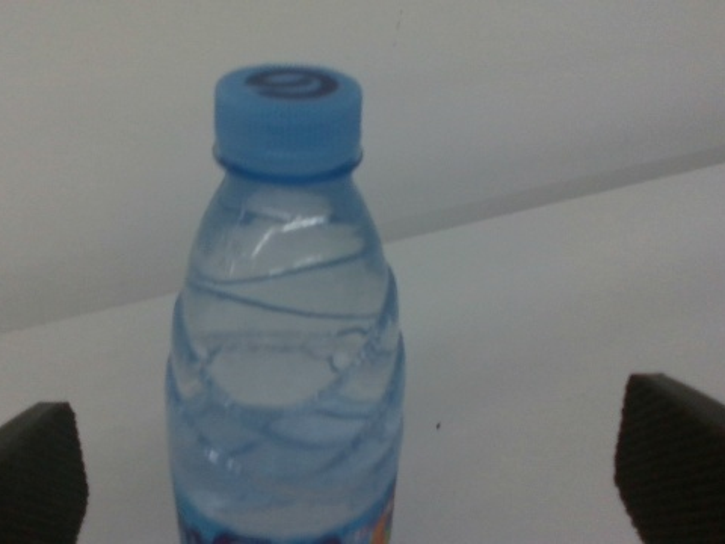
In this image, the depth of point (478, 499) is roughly 27.7 centimeters.
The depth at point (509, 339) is 36.0 centimeters.
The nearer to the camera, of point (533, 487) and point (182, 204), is point (533, 487).
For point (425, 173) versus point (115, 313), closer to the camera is point (115, 313).
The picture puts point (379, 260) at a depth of 42.1 centimeters.
